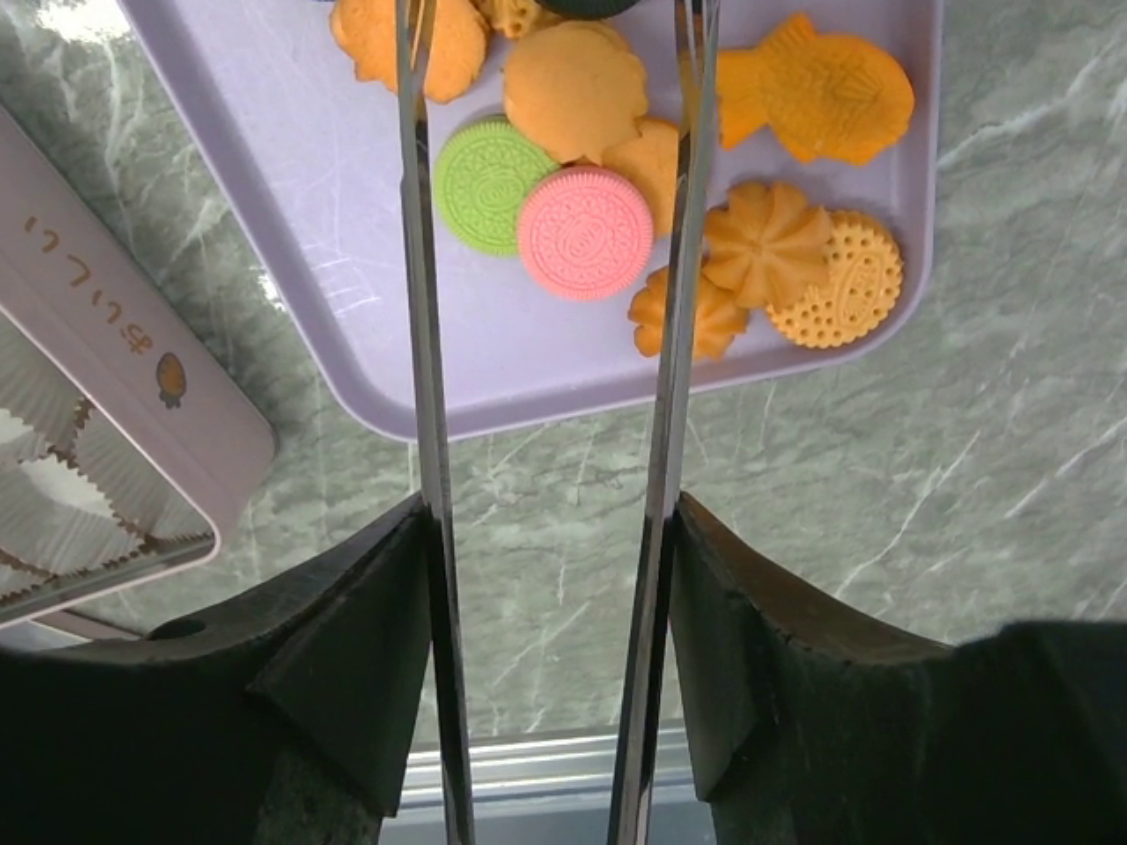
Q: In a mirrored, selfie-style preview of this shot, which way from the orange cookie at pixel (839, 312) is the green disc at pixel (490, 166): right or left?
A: right
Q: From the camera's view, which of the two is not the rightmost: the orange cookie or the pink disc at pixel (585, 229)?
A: the pink disc
